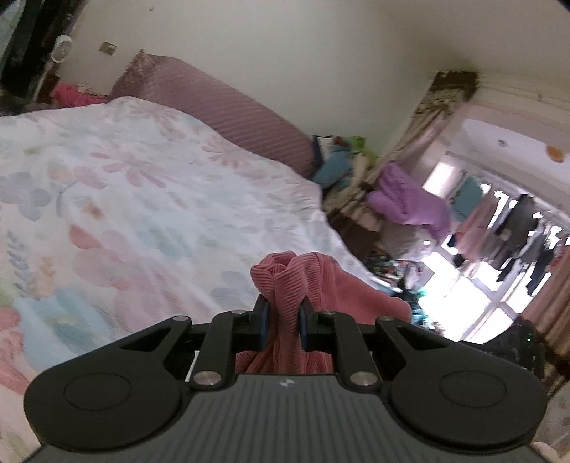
Would you say the point at (150, 357) is behind the point at (389, 97), depth-wise, from the camera's view? Write 1 for yes and 0 for no. Answer: 0
Work out how far the point at (131, 188) is from the camera's viewpoint. [centimetres] Number only. Answer: 69
How far does the camera sit from the point at (251, 194) in centimetres? Number only. Answer: 144
Depth difference? the point at (343, 90) vs. the point at (485, 95). [centimetres] Number only. Answer: 66
Find the distance between the point at (131, 188) and the point at (150, 357). [centimetres] Number only. Answer: 77
Quick one: depth of the point at (83, 101) in centimetres? Number only. Answer: 138
